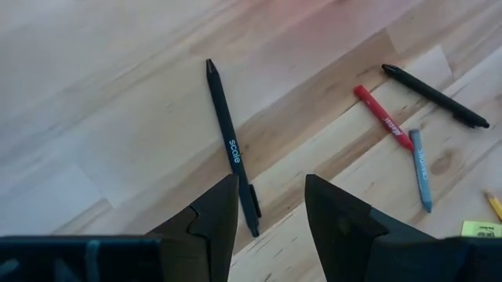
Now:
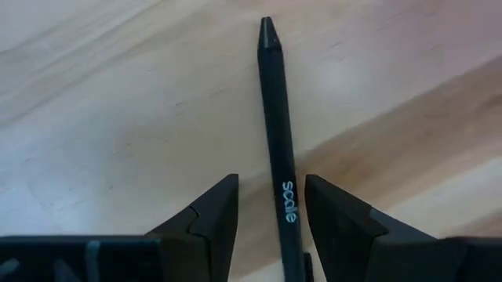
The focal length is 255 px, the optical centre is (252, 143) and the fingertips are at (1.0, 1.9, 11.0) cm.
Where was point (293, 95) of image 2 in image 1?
[229, 92]
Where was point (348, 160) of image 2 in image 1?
[263, 126]
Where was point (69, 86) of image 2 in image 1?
[104, 104]
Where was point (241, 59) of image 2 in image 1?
[196, 80]
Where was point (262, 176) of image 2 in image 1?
[218, 142]
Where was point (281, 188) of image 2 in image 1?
[229, 144]
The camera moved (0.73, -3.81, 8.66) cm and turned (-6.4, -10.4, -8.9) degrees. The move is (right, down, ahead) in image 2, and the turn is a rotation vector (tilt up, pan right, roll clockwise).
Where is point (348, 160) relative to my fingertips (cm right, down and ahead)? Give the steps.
In image 1: (263, 126)
Lens distortion: small
Without the rotation = (263, 126) rotated by (6.4, 10.4, 8.9) degrees = (316, 102)
Disparity in y = 102 - 160 = -58 px
Pixels from centre = 102 - 143 = -41 px
Depth = (focal length * move down - pixels from centre * move ahead) / disparity = (255 * (-3.81) - (-41) * 8.66) / (-58) = (-971.55 - (-355.06)) / (-58) = -616.49 / (-58) = 10.6 cm
Right of the camera = (x - centre x) * depth / focal length = (348 - 252) * 10.6 / 255 = 4.0 cm
Down from the camera = (y - centre y) * depth / focal length = (160 - 143) * 10.6 / 255 = 0.7 cm
From the fingertips = (right, down, depth) - fingertips = (4.0, 0.7, 10.6) - (1.0, 1.9, 11.0) = (3.0, -1.2, -0.4) cm
Between the fingers? maybe
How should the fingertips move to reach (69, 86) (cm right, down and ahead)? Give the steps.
In image 1: (104, 104)
Lens distortion: small
Without the rotation = (104, 104) rotated by (6.4, 10.4, 8.9) degrees = (167, 61)
Disparity in x = 167 - 69 = 98 px
Pixels from centre = 167 - 252 = -85 px
Depth = (focal length * move right - pixels from centre * move ahead) / disparity = (255 * 0.73 - (-85) * 8.66) / 98 = (186.15 - (-736.1)) / 98 = 922.25 / 98 = 9.4 cm
Right of the camera = (x - centre x) * depth / focal length = (69 - 252) * 9.4 / 255 = -6.7 cm
Down from the camera = (y - centre y) * depth / focal length = (86 - 143) * 9.4 / 255 = -2.1 cm
From the fingertips = (right, down, depth) - fingertips = (-6.7, -2.1, 9.4) - (1.0, 1.9, 11.0) = (-7.7, -4.0, -1.6) cm
Between the fingers? no
